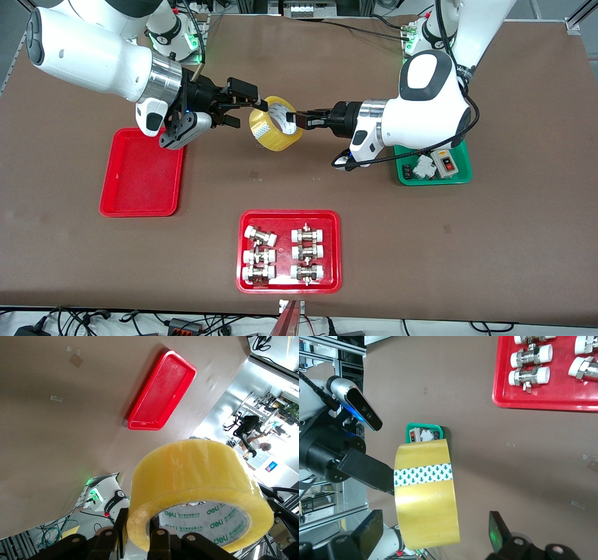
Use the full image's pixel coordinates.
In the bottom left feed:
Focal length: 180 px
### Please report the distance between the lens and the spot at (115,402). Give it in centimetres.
Around 64.3 cm.

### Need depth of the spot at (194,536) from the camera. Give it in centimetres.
10.9 cm.

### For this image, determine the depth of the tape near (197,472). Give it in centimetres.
Roughly 11.9 cm.

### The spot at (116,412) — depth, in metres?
The spot at (116,412) sits about 0.684 m away.

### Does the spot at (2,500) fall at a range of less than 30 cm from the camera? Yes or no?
No

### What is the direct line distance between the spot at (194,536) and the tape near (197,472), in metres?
Around 0.039 m.

